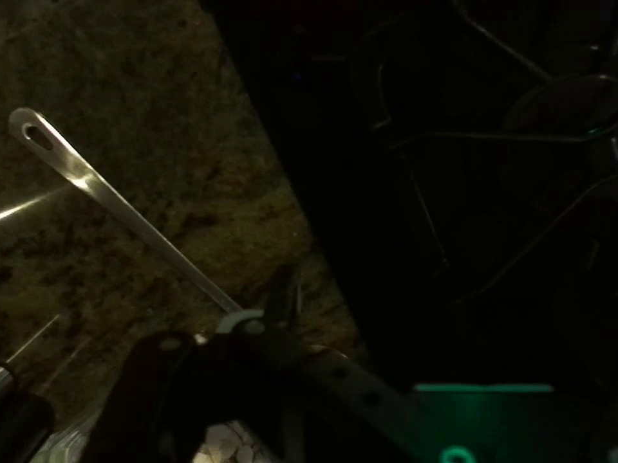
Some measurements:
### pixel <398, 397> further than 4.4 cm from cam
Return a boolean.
true

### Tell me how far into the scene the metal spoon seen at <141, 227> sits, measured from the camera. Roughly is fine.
33 cm

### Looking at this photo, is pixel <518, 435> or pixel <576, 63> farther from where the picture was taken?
pixel <576, 63>

